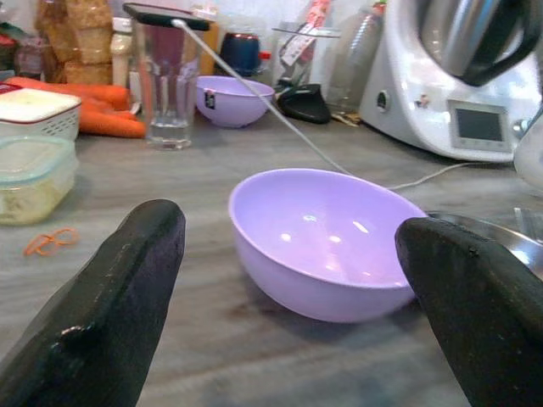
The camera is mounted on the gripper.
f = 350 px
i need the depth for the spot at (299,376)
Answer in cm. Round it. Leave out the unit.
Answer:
19
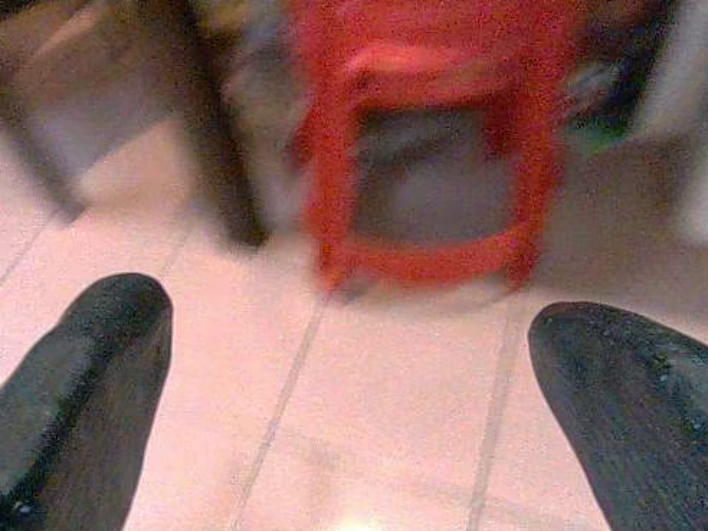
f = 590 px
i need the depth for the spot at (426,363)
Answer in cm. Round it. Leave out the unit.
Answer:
87
